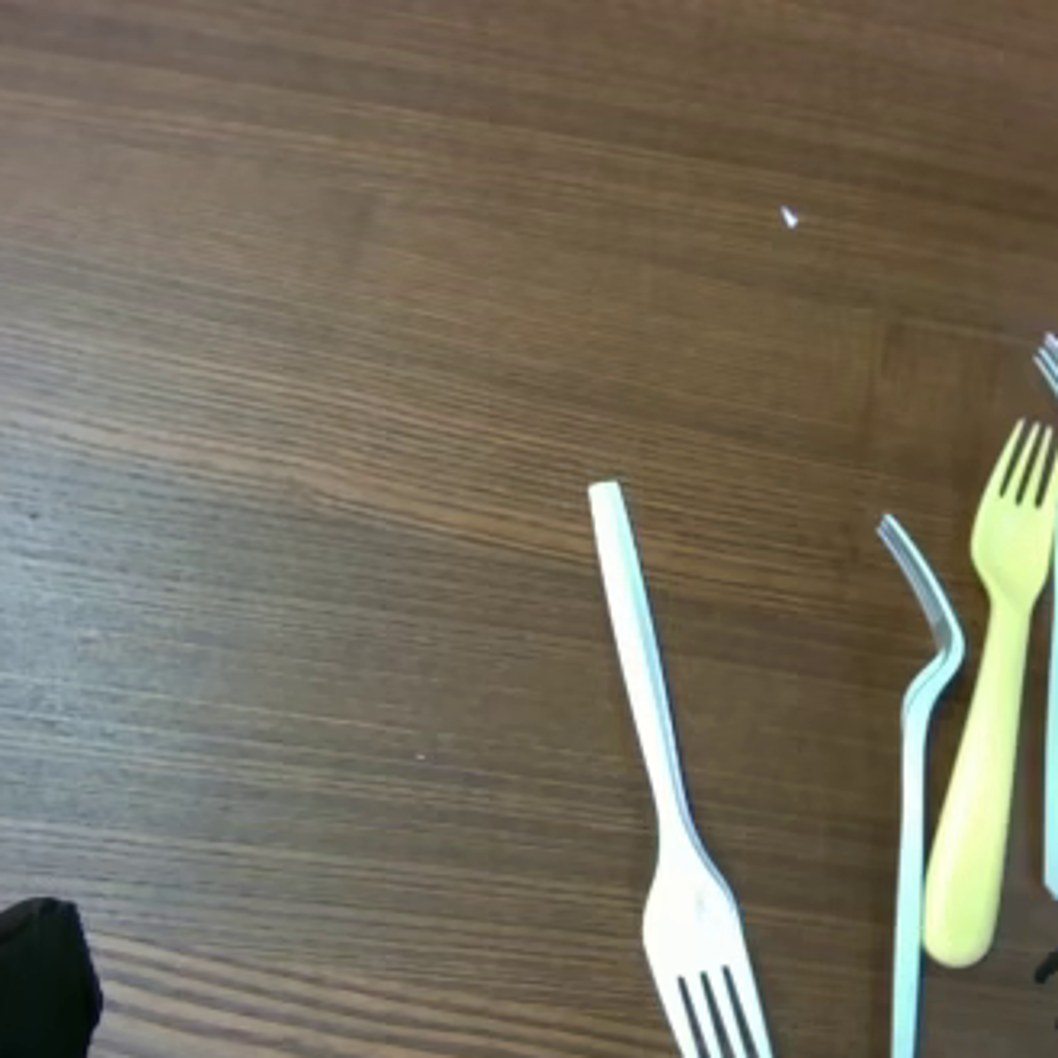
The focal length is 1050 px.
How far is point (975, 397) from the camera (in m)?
0.330
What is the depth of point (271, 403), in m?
0.299
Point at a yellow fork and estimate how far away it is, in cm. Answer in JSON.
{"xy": [1017, 509], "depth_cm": 31.7}
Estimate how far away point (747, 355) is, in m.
0.323
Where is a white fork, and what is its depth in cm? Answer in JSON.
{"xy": [696, 947], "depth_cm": 27.8}
